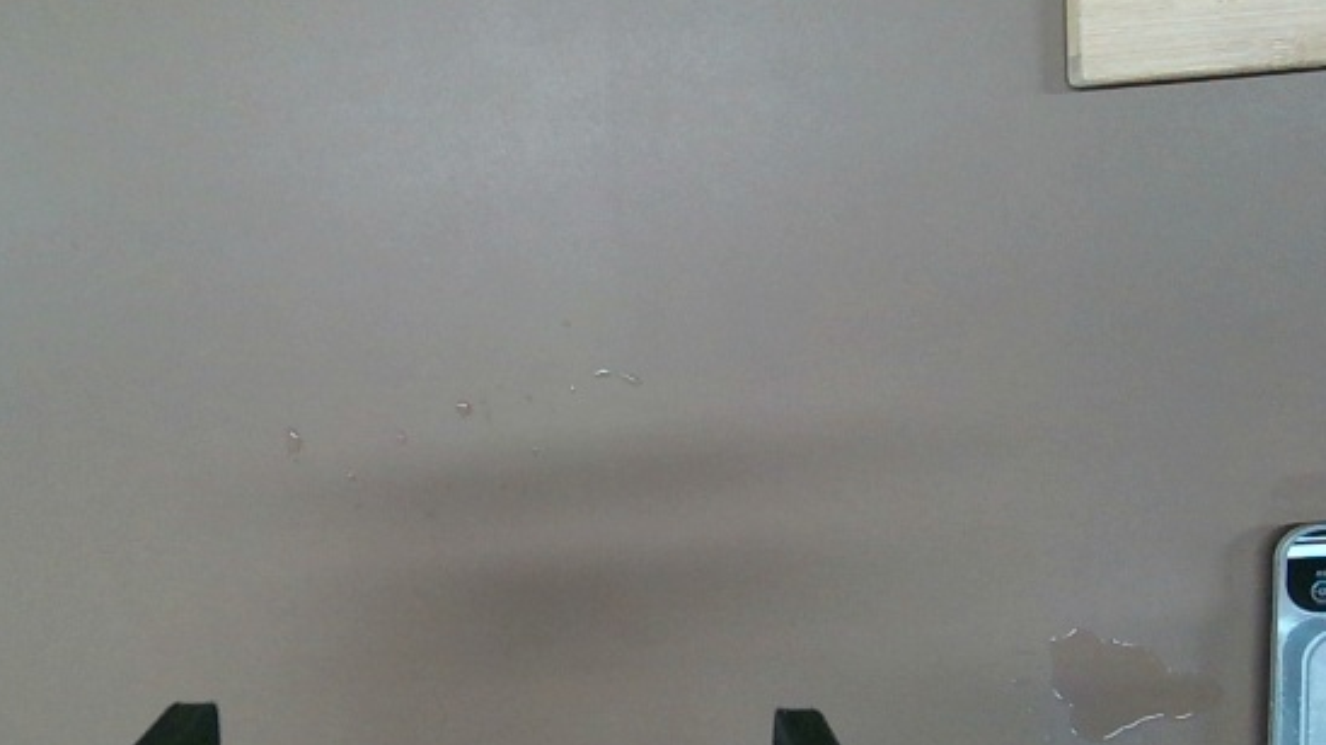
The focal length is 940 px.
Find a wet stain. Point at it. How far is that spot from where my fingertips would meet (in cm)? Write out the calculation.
Where the fingertips would meet: pixel (500, 730), depth ≈ 16.4 cm
Wet stain: pixel (1114, 685), depth ≈ 55.8 cm
Ahead = object depth - fingertip depth = 55.8 - 16.4 = 39.4 cm
Right of the fingertips ≈ 34.3 cm
Down from the fingertips ≈ 12.4 cm
Distance = sqrt(ahead^2 + right^2 + down^2) = sqrt(39.4^2 + 34.3^2 + 12.4^2) = 53.7 cm
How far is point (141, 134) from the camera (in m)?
0.533
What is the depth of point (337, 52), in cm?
52.1
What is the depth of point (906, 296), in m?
0.529
